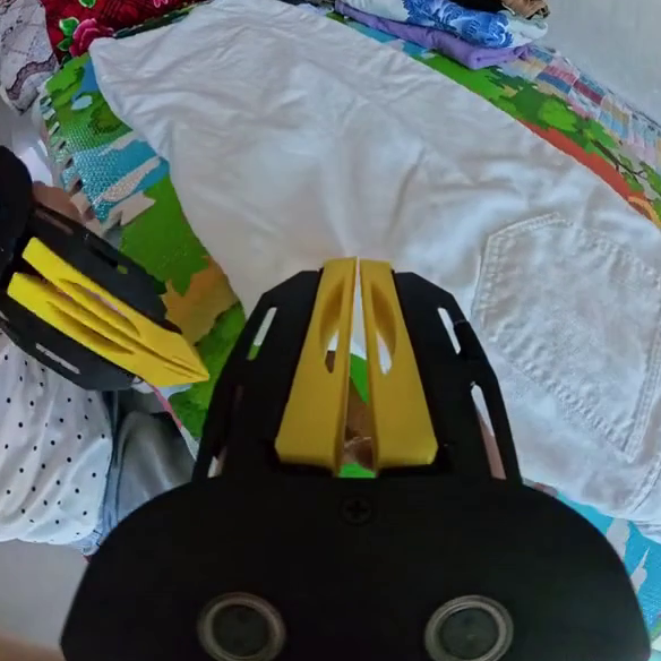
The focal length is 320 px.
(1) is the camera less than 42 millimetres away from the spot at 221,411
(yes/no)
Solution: no
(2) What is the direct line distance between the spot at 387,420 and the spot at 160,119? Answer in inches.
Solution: 21.6
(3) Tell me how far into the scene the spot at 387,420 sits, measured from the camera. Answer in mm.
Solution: 70
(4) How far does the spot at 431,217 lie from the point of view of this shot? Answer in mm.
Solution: 325
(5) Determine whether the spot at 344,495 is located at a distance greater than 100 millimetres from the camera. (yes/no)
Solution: no
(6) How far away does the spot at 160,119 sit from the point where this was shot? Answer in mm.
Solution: 394
